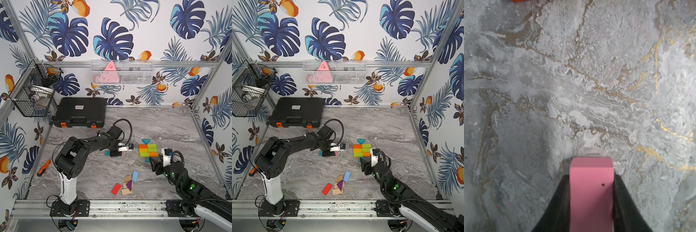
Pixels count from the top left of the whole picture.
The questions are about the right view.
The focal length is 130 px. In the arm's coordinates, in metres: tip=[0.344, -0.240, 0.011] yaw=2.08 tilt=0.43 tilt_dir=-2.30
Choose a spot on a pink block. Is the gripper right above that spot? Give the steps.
Pink block: at (591, 190)
Where the gripper would land: (593, 183)
Error right in the image ≈ 0.001 m
Error up in the image ≈ 0.004 m
Image right, in the arm's axes = (cos(yaw), sin(yaw)) = (cos(2.08), sin(2.08)) = (-0.487, 0.873)
Image up, in the arm's axes = (-sin(yaw), cos(yaw)) = (-0.873, -0.487)
Move = error right × image right + error up × image up = 0.001 × (-0.487, 0.873) + 0.004 × (-0.873, -0.487) = (-0.004, -0.001) m
New position = tip + move = (0.344, -0.240) + (-0.004, -0.001) = (0.340, -0.241) m
Length of the move = √((-0.004)² + (-0.001)²) = 0.004 m
Lined up (within 0.02 m)? 0.004 < 0.02, so yes
